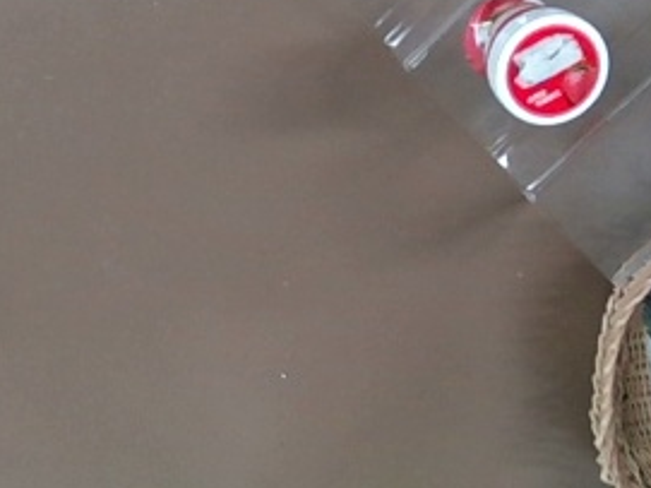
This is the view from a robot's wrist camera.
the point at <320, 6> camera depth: 0.592 meters.
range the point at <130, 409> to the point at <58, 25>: 0.284 meters.
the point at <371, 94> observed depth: 0.616 meters.
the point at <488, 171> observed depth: 0.646 meters.
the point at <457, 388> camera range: 0.711 meters.
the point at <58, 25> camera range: 0.583 meters.
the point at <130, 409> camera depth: 0.697 meters.
